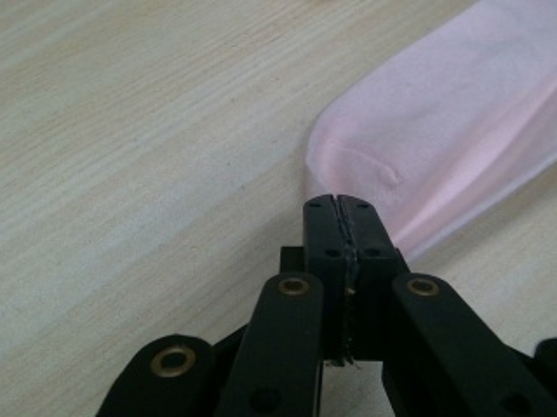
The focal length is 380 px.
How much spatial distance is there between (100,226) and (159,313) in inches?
1.25

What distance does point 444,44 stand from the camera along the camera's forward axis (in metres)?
0.136

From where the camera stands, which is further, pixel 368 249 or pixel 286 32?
pixel 286 32

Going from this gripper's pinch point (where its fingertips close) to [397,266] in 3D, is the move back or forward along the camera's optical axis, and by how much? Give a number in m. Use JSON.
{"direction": "back", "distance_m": 0.037}

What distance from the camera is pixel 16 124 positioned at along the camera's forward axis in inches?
4.93

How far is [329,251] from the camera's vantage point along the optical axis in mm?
78

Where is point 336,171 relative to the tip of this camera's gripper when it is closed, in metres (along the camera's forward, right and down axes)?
(0.003, 0.001, -0.019)

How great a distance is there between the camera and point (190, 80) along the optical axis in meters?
0.131

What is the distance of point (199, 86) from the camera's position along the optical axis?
131mm

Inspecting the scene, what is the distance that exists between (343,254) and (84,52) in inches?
4.60

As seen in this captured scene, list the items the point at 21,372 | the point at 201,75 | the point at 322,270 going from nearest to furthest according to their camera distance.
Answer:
the point at 322,270, the point at 21,372, the point at 201,75

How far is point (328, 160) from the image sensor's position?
12.2 cm

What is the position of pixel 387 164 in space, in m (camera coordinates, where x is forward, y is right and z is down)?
(0.117, 0.034, -0.014)

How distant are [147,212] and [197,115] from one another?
0.036 metres

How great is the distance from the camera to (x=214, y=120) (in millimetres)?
126

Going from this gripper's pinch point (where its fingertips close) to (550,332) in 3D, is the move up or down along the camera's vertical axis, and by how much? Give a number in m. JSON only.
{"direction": "down", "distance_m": 0.030}

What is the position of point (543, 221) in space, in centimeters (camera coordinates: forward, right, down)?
(11.7, 8.7, 0.4)

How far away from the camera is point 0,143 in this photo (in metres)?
0.123

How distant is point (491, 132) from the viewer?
0.123 m

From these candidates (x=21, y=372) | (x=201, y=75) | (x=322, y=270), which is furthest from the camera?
(x=201, y=75)

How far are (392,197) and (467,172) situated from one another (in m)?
0.031

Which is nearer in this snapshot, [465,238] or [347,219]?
[347,219]

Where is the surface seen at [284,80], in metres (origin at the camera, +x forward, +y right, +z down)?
(0.132, 0.002, -0.044)

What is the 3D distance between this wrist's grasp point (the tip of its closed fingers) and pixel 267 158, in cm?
3.3

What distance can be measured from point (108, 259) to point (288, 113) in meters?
0.072

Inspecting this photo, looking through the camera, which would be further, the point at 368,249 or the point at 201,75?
the point at 201,75
